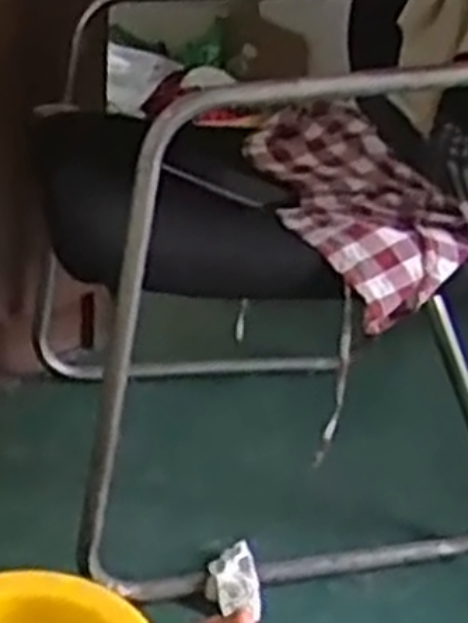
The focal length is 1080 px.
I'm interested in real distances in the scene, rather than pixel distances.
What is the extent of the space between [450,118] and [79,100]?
0.585m

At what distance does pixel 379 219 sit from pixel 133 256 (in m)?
0.350

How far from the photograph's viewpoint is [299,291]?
141.1 centimetres

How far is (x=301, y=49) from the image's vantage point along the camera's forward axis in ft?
8.445

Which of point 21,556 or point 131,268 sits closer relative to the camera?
point 131,268

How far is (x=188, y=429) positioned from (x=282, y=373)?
0.578ft

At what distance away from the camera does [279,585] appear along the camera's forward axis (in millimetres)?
1278

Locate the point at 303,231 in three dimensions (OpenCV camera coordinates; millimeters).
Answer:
(81, -93, 1254)

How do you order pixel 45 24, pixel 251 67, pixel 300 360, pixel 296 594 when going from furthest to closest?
1. pixel 251 67
2. pixel 300 360
3. pixel 45 24
4. pixel 296 594

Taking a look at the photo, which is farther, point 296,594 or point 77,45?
point 77,45

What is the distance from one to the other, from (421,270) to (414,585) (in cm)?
41.0

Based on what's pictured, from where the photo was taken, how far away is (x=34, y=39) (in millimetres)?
1520

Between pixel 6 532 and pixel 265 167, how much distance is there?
59.2 cm

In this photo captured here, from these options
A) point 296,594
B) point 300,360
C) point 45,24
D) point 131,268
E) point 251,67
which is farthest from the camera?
point 251,67

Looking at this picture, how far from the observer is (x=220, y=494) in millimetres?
1696

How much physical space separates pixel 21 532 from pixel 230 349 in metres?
0.581

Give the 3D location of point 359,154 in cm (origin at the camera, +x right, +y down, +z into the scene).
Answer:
(17.2, -21.5, 147.1)

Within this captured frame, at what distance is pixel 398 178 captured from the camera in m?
1.390

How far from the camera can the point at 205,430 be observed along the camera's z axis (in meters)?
1.714

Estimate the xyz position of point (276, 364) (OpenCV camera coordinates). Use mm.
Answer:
(69, 86, 1748)

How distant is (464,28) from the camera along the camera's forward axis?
1392 mm

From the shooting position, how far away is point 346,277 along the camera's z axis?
3.944 ft

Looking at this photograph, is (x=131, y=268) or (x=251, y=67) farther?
(x=251, y=67)
